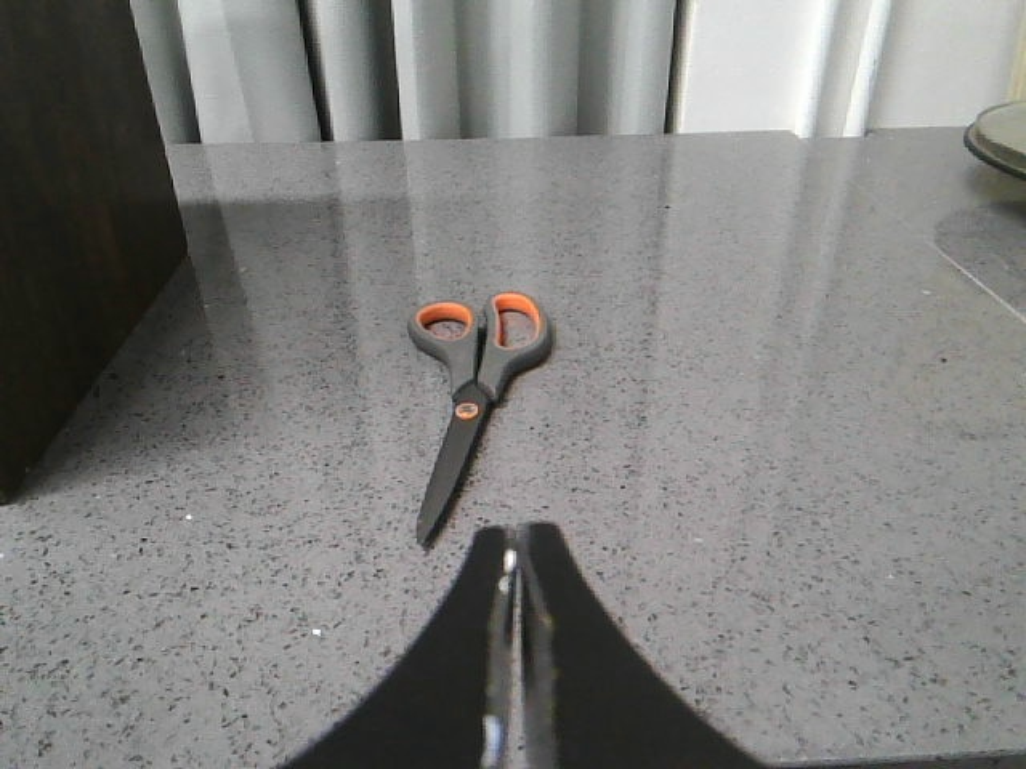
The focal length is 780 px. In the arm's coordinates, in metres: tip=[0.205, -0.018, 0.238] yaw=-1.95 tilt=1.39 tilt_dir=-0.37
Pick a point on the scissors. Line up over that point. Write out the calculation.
Scissors: pixel (483, 356)
Going straight down, the gripper lands: below the picture
Gap right in the picture ≈ -0.020 m
Gap up in the picture ≈ 0.267 m
Picture right, in the arm's axes = (cos(yaw), sin(yaw)) = (cos(-1.95), sin(-1.95)) = (-0.370, -0.929)
Picture up, in the arm's axes = (-sin(yaw), cos(yaw)) = (0.929, -0.370)
Move = gap right × picture right + gap up × picture up = -0.020 × (-0.370, -0.929) + 0.267 × (0.929, -0.370) = (0.255, -0.080) m
Target = tip + move = (0.205, -0.018) + (0.255, -0.080) = (0.460, -0.098) m
Length of the move = √(0.255² + (-0.080)²) = 0.267 m
Lined up before moving (within 0.02 m)? 0.267 ≥ 0.02, so no
